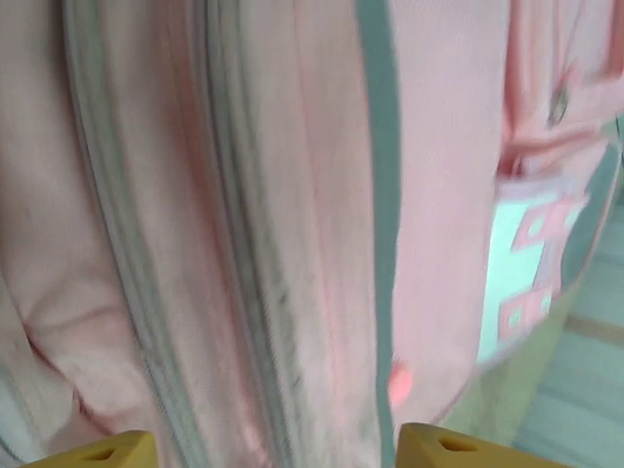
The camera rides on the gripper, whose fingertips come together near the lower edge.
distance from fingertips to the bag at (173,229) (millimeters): 56
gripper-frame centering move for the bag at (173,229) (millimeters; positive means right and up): (-25, 33)
